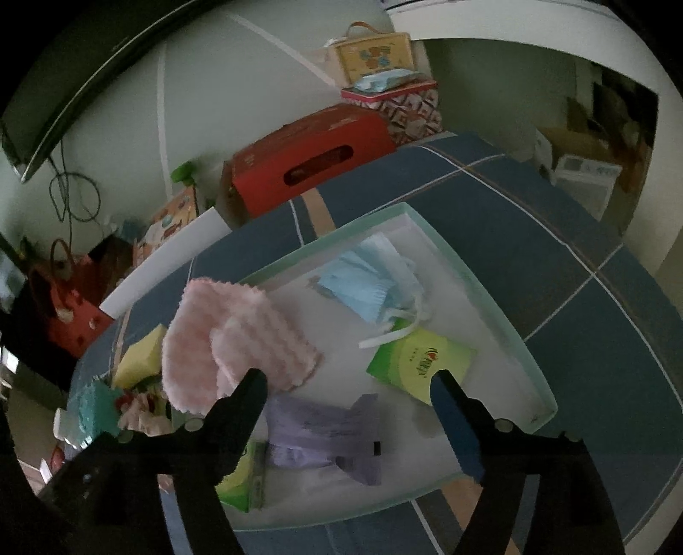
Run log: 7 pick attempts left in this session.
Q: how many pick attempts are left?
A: 7 pick attempts
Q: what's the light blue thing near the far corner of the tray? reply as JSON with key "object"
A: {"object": "face mask"}
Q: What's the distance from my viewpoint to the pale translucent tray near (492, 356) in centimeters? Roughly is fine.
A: The camera is 17 cm from the pale translucent tray near (492, 356).
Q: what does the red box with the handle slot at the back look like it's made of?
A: Cardboard
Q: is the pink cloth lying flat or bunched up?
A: It's bunched up.
